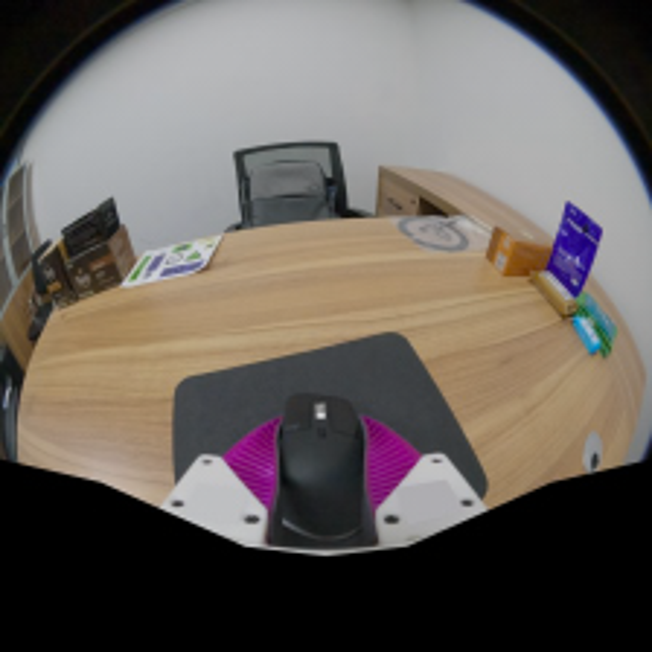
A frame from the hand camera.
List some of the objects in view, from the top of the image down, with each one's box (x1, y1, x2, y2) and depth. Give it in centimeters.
1. black mesh office chair: [227, 143, 370, 230]; 77.4 cm
2. brown cardboard box: [486, 227, 553, 277]; 36.0 cm
3. dark gray mouse pad: [172, 332, 486, 498]; 24.0 cm

